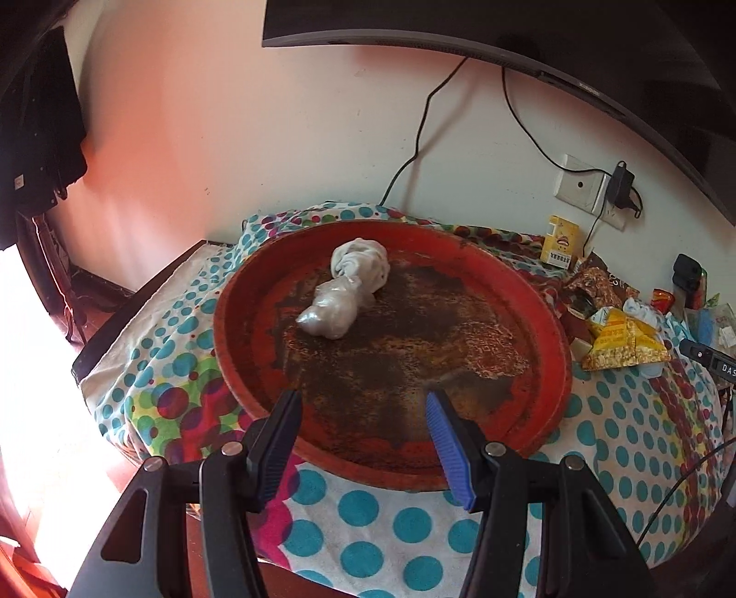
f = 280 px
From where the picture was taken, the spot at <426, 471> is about 0.16 metres away.
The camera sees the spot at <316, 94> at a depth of 0.38 metres.
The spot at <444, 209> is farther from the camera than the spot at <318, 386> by 0.25 metres.
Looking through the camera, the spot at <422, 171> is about 0.43 metres away.
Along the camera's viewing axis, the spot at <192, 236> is 0.66 metres out.
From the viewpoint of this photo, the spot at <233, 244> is 0.64 metres away.
